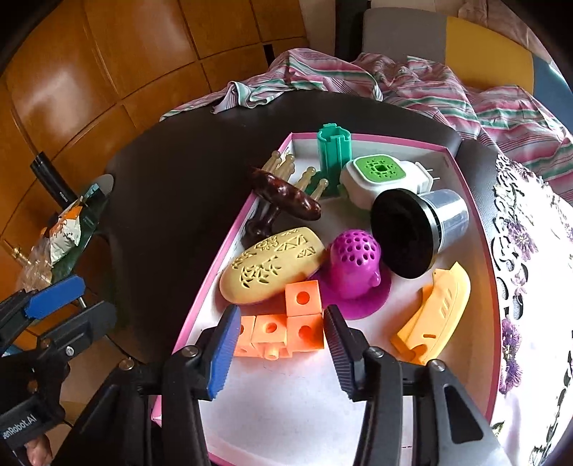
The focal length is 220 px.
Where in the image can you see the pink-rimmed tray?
(476, 229)

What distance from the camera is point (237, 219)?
165 millimetres

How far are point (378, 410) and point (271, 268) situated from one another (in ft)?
0.327

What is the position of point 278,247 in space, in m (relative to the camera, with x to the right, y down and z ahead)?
(-0.002, -0.002, 0.142)

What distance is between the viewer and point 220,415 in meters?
0.109

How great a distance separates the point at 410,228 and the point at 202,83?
41.21 inches

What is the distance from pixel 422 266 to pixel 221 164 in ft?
0.913

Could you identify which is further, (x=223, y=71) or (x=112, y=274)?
(x=223, y=71)

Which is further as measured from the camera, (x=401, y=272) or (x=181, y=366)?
(x=401, y=272)

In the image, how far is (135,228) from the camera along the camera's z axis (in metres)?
0.252

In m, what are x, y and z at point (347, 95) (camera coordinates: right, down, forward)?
(0.149, -0.351, 0.391)

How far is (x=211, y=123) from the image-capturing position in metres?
0.419

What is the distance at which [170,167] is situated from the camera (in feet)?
1.085

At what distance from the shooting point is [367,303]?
0.133 meters

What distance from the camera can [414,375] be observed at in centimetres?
6.4

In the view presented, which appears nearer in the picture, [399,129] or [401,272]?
[401,272]

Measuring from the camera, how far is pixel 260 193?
0.156 meters

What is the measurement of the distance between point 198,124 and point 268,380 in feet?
1.748
